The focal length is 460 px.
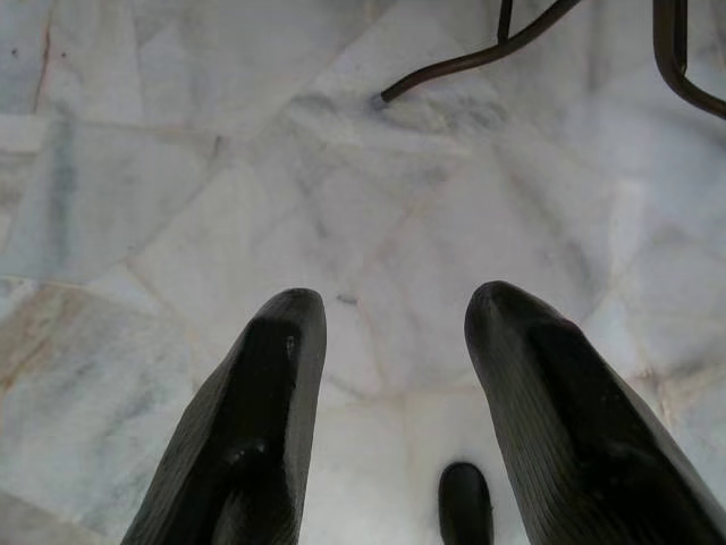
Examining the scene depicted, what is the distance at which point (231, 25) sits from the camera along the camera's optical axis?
0.93 metres

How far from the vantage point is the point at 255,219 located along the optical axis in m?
0.82

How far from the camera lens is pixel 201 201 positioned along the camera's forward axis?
2.751ft

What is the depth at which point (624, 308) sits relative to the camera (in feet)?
2.31

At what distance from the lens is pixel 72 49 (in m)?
0.94

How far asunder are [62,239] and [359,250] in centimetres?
55.4

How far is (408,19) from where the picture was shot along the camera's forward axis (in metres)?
0.90

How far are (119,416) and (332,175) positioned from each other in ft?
1.75

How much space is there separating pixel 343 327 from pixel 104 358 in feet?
1.34

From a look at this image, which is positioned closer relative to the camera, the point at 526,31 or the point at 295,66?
the point at 526,31

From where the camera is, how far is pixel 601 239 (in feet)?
2.46

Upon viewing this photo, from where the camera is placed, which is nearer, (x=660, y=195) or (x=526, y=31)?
(x=526, y=31)

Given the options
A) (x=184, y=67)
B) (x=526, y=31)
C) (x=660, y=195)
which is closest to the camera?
(x=526, y=31)

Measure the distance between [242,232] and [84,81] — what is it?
19.01 inches

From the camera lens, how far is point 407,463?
669 millimetres

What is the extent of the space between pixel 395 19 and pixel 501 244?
1.654 feet

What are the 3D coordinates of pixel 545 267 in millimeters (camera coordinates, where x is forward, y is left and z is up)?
(736, -290, 8)

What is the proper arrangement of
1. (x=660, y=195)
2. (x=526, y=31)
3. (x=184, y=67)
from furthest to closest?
(x=184, y=67), (x=660, y=195), (x=526, y=31)

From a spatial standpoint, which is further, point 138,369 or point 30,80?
point 30,80

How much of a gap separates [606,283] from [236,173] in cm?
66.1

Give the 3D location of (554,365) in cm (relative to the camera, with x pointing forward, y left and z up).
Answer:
(6.6, -2.7, -1.3)

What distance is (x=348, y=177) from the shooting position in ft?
2.69

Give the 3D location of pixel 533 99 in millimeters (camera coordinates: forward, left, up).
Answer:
(841, -312, 319)
